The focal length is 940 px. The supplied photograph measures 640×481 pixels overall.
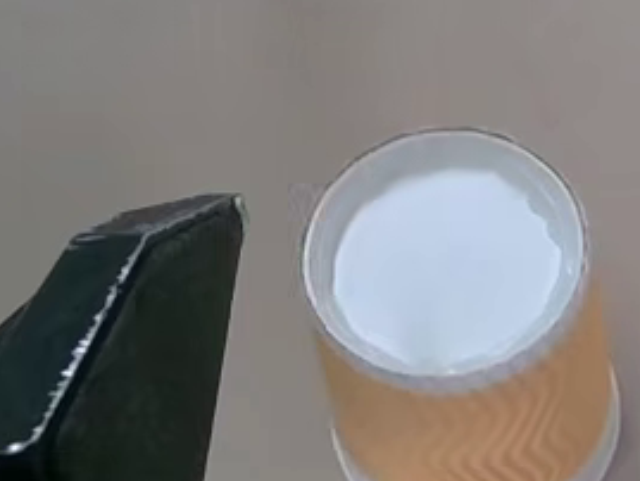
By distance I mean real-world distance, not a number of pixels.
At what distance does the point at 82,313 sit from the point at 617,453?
183 mm

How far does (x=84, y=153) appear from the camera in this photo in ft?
0.991

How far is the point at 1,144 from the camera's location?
12.21 inches

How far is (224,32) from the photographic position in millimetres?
318

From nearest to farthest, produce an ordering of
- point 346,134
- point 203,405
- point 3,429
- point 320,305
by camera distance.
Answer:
point 3,429, point 203,405, point 320,305, point 346,134

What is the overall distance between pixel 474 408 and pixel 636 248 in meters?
0.103

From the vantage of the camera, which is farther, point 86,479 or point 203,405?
point 203,405

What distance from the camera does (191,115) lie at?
30.2cm

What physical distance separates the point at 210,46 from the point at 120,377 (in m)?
0.257

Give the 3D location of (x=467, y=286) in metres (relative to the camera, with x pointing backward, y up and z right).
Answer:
(-0.170, -0.008, 0.027)

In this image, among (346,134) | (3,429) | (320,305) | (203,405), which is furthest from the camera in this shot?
(346,134)

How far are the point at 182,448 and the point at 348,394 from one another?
102 millimetres

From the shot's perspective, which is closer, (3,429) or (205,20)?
(3,429)

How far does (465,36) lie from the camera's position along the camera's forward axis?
29.9cm

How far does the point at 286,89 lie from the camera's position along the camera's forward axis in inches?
11.86

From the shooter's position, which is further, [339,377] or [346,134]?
[346,134]

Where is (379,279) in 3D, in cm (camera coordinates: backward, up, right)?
(-17.4, -0.7, 1.1)

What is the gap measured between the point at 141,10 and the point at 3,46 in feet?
0.154

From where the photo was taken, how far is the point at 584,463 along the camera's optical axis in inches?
8.18

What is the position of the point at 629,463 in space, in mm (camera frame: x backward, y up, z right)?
(-222, -54, 74)

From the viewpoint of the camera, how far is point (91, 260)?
77 millimetres

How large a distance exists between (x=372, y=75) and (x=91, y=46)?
96 millimetres

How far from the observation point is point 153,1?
0.331m
